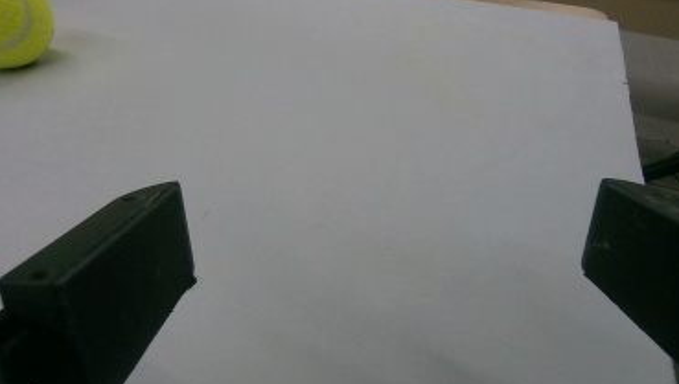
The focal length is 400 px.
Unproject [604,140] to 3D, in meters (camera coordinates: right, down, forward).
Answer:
(0.148, -0.029, 0.216)

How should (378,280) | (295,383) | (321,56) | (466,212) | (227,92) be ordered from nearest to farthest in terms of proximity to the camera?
(295,383), (378,280), (466,212), (227,92), (321,56)

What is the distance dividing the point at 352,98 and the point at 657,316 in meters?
0.20

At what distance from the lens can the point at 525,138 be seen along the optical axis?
217 millimetres

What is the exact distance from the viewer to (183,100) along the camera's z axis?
242 mm

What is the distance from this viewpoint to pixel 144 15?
34.7 cm

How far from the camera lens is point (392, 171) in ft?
0.65

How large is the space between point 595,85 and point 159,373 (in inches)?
11.64

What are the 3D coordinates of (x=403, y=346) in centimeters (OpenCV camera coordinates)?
(2.2, 5.2, 13.1)

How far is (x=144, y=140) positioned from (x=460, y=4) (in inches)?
11.94

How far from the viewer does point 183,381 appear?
0.409 feet

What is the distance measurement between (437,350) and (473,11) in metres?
0.32

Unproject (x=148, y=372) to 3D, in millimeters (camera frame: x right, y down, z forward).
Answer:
(-60, 57, 127)

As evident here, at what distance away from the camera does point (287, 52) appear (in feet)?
0.95

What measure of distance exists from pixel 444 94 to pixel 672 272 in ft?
0.65

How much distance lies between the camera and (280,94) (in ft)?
0.81

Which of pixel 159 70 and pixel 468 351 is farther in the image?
pixel 159 70

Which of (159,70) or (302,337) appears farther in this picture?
(159,70)

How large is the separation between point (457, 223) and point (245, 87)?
6.22 inches

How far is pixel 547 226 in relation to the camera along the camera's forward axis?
0.17 m

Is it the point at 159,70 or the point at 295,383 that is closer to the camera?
the point at 295,383

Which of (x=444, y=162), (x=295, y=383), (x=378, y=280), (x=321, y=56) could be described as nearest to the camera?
(x=295, y=383)

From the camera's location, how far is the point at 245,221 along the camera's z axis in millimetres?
173
